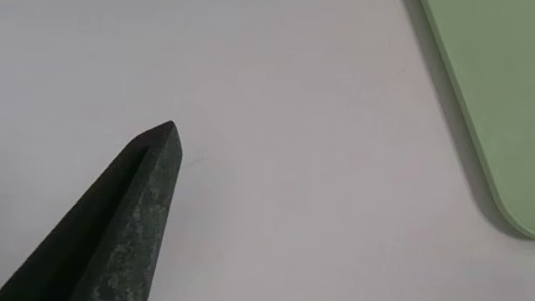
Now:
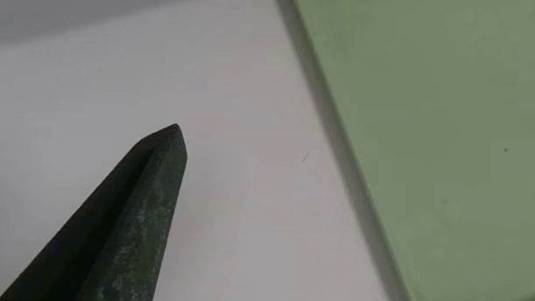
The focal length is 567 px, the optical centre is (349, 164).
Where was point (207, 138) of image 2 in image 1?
[314, 45]
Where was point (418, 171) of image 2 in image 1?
[507, 89]
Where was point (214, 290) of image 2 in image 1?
[319, 180]
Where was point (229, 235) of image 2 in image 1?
[334, 132]
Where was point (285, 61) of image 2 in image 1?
out of view
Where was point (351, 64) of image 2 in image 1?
out of view
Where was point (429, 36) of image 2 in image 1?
out of view
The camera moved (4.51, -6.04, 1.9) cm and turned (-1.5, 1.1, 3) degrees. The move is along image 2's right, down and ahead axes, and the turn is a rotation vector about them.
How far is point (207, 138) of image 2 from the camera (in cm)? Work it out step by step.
In image 1: (314, 45)
Lens distortion: small
Corrected for the turn = (314, 45) rotated by (1.5, -1.1, -3) degrees = (296, 32)
Parallax in y = 32 − 138 = -106 px
Pixels from centre = 32 − 164 = -132 px
Depth = (focal length × move down − pixels from centre × move ahead) / parallax = (567 × (-6.04) − (-132) × 1.9) / (-106) = (-3424.68 − (-250.8)) / (-106) = -3173.88 / (-106) = 29.9 cm
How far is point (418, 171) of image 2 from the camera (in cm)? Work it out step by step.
In image 1: (507, 89)
Lens distortion: small
Corrected for the turn = (507, 89) rotated by (1.5, -1.1, -3) degrees = (491, 66)
Parallax in y = 66 − 171 = -105 px
Pixels from centre = 66 − 164 = -98 px
Depth = (focal length × move down − pixels from centre × move ahead) / parallax = (567 × (-6.04) − (-98) × 1.9) / (-105) = (-3424.68 − (-186.2)) / (-105) = -3238.48 / (-105) = 30.8 cm
